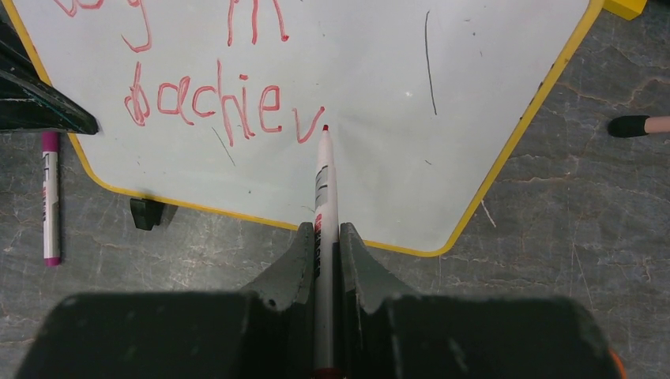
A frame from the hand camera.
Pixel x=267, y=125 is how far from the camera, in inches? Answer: Around 8.7 inches.
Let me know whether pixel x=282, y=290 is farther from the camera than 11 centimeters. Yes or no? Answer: No.
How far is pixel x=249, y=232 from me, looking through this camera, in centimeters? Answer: Around 30.5 centimeters.
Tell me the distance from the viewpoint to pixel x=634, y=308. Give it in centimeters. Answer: Around 30.7 centimeters.
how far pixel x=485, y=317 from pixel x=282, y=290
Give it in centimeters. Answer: Around 5.2 centimeters.
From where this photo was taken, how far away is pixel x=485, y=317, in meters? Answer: Around 0.033 meters.
